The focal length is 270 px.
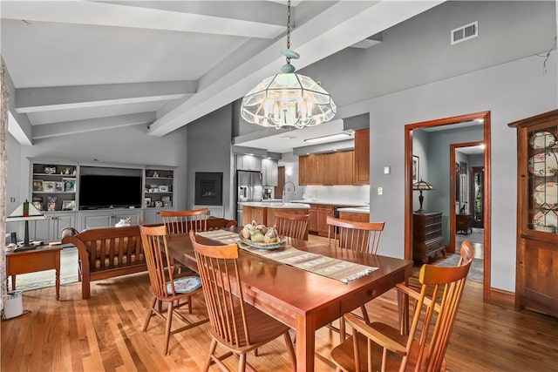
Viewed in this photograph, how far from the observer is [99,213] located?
6.34 m

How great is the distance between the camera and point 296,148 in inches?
312

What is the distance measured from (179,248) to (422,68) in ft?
12.4

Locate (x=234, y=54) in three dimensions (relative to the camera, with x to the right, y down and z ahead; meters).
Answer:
(-0.62, -1.83, 3.74)

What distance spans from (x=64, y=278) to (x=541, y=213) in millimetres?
5684

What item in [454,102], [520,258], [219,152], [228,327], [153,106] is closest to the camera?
[228,327]

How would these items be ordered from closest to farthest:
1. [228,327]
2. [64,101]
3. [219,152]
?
[228,327] → [64,101] → [219,152]

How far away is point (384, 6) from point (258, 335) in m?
2.56

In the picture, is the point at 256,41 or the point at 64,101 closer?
the point at 256,41

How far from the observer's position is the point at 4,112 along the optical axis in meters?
2.60

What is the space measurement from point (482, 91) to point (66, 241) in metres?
5.03

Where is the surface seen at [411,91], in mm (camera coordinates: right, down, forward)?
(1820, -1301, 3693)

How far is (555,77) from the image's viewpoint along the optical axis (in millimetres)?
2656

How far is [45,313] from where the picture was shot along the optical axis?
268cm

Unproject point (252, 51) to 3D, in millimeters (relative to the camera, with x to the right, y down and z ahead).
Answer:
(-336, -1696, 3408)

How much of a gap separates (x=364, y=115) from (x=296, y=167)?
4.48m

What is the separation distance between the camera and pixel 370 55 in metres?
4.27

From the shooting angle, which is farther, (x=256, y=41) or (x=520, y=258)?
(x=256, y=41)

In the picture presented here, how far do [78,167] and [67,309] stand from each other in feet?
14.7

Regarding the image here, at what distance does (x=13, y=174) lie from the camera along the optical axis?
18.3ft

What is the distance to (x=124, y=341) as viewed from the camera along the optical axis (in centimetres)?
222

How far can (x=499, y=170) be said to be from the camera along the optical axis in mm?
3027

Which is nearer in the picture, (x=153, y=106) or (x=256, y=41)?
(x=256, y=41)
